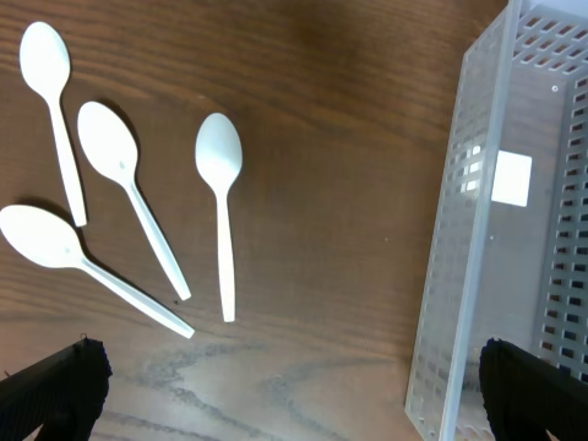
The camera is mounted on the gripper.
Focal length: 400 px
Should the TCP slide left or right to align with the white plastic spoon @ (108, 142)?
left

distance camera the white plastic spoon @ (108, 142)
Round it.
about 31 centimeters

